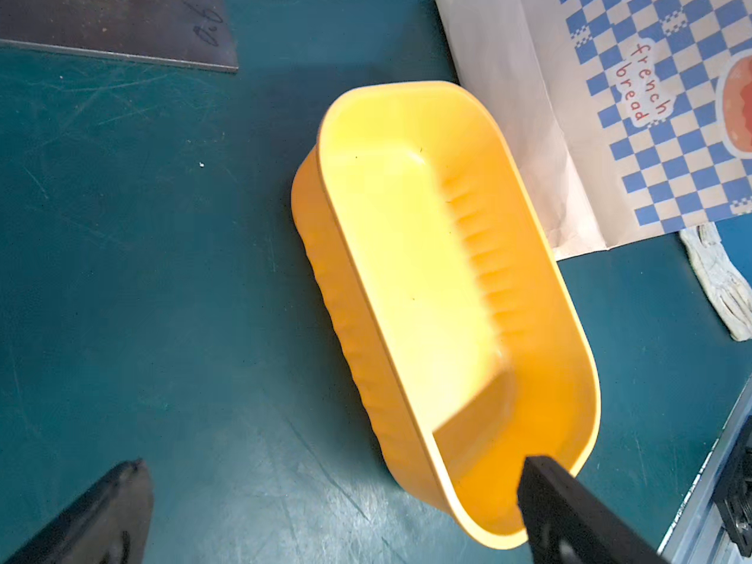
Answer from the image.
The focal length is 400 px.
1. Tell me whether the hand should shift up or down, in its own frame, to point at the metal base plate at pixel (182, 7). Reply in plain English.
Go up.
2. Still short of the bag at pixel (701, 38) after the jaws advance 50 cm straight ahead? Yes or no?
No
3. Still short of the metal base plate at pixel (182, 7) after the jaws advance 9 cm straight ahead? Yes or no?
Yes
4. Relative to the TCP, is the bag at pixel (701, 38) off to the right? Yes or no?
Yes
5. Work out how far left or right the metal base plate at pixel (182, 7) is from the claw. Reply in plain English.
My estimate is 9.6 cm to the left.
